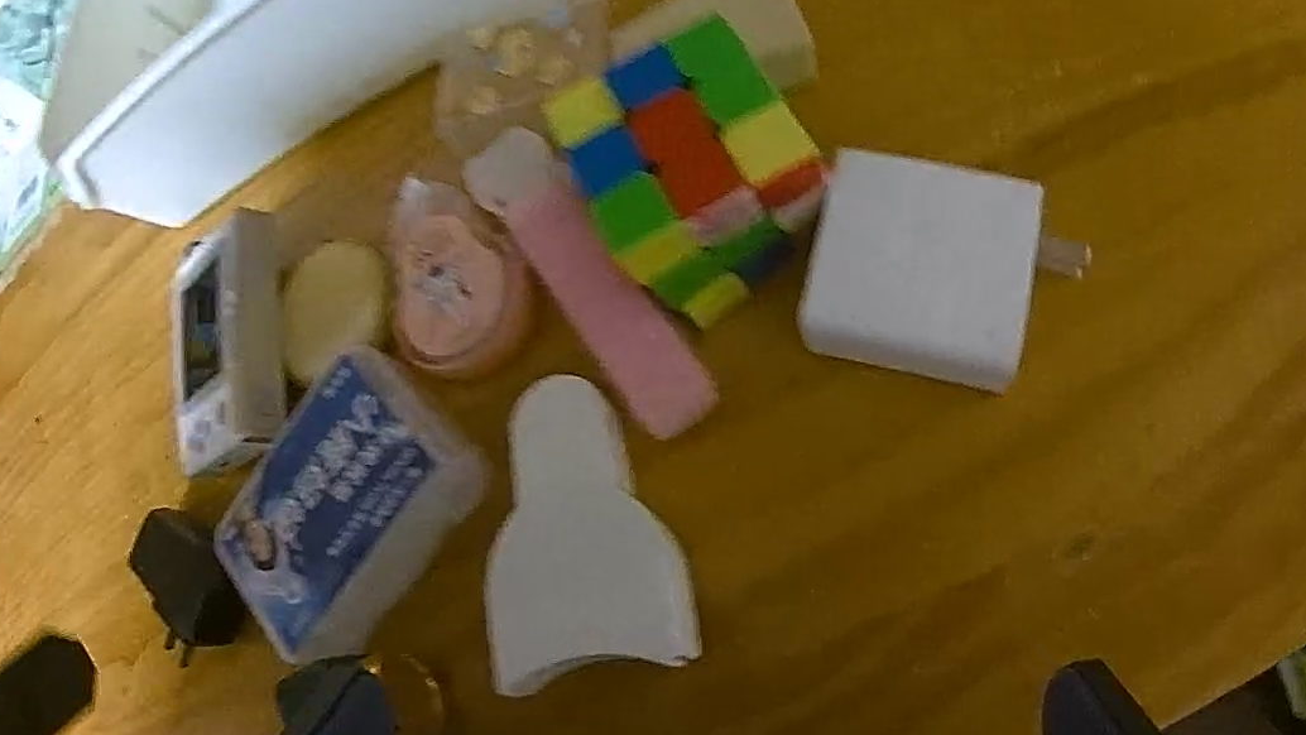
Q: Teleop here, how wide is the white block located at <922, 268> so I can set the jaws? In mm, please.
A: 58 millimeters
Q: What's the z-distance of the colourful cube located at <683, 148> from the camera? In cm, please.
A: 18.6 centimeters
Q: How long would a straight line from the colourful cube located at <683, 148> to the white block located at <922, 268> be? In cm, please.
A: 6.9 centimeters
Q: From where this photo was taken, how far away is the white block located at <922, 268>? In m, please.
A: 0.194 meters
